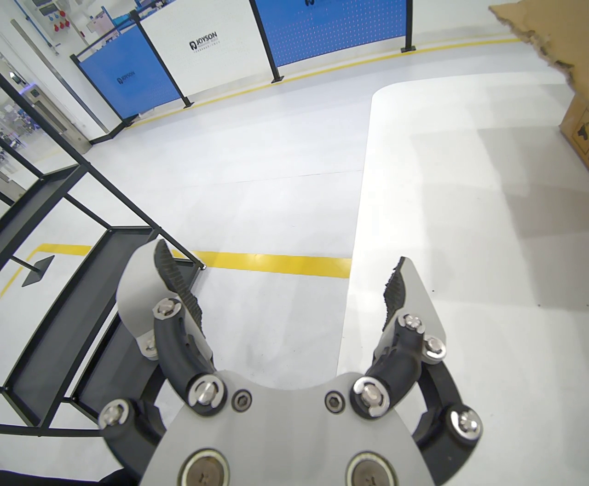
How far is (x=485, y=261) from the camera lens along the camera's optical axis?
8.60 inches

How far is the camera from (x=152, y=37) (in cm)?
234.8

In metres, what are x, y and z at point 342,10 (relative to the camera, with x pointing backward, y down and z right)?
(-1.878, -2.191, 0.525)

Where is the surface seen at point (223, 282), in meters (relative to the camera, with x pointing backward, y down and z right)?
(-1.086, 0.173, -0.304)

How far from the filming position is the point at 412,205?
0.282 metres

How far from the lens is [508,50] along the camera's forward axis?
1.556m

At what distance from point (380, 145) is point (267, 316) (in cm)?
76.7

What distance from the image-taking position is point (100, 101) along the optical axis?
308.3 cm

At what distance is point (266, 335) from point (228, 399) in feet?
2.891

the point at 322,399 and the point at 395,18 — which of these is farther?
the point at 395,18

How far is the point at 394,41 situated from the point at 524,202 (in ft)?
8.963

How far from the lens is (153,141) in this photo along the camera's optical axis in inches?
98.28

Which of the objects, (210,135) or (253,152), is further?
(210,135)

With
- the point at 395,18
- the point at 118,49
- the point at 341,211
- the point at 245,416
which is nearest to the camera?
the point at 245,416

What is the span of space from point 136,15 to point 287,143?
8.350ft

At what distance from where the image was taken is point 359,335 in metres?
0.214

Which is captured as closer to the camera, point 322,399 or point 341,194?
point 322,399

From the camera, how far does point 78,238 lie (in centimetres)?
177.7

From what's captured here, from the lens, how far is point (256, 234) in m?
1.200

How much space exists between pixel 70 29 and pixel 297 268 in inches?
181.97

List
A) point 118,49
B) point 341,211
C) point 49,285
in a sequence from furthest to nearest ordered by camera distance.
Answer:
1. point 118,49
2. point 49,285
3. point 341,211

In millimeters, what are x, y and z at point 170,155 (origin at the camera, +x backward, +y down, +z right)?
(-2118, -904, -1118)

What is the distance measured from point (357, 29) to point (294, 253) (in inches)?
94.57
